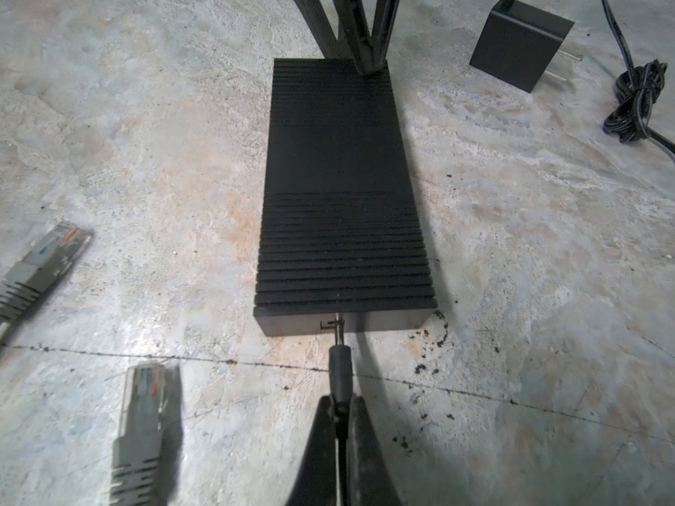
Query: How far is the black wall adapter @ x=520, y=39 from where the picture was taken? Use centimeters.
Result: 18.1
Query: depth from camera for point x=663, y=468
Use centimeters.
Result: 10.6
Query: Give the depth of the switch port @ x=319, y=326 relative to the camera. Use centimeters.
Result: 11.2
